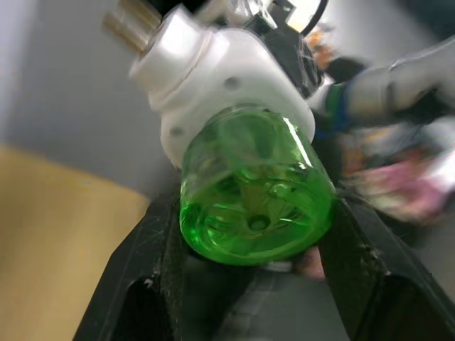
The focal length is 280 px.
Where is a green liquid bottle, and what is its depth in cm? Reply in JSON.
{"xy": [258, 192], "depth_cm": 7.1}
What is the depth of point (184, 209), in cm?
7.3
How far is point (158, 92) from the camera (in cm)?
9.7
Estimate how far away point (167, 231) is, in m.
0.066
